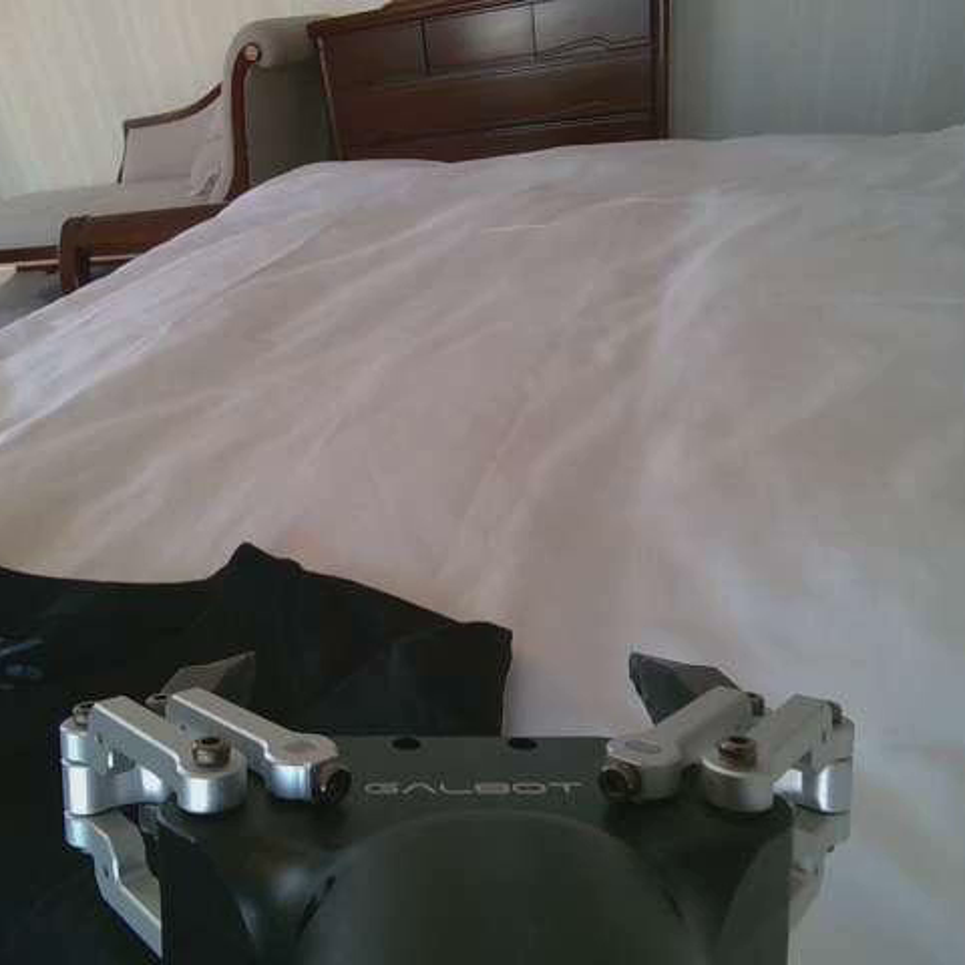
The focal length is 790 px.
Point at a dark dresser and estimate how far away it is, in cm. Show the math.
Pixel: (471, 79)
Endpoints: (324, 80), (668, 80)
Apparent size = 668 - 324 = 344 px
Real size ≈ 112.8 cm
Depth = focal length * real size / apparent size = 790 * 112.8 / 344 = 259.0 cm
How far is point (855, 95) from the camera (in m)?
2.620
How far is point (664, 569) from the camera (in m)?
0.314
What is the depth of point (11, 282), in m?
3.831
